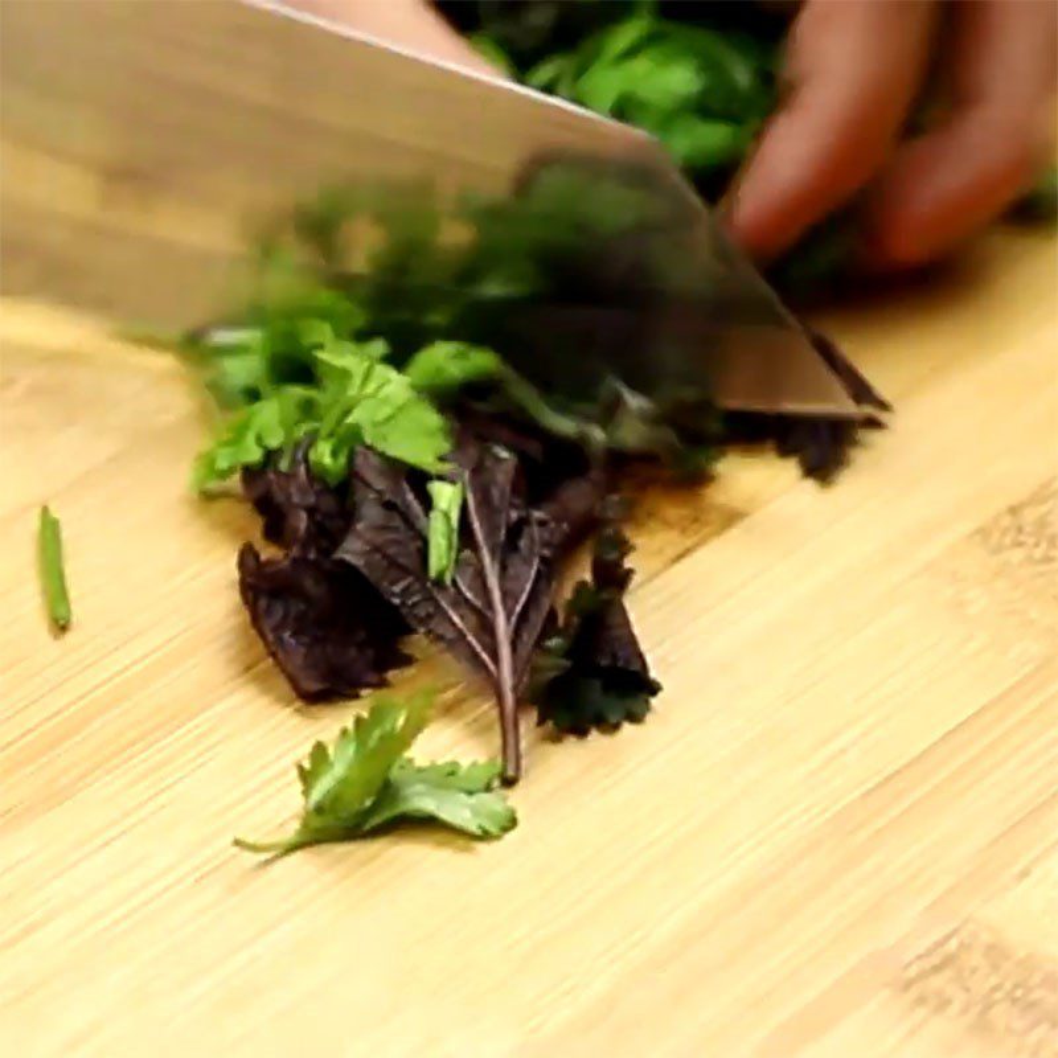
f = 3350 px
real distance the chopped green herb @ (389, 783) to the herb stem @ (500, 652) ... 2 cm
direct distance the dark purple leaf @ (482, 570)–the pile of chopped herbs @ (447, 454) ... 2 cm
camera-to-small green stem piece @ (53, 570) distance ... 41 cm
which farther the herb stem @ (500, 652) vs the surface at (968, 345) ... the surface at (968, 345)
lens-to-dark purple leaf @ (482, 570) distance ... 40 cm
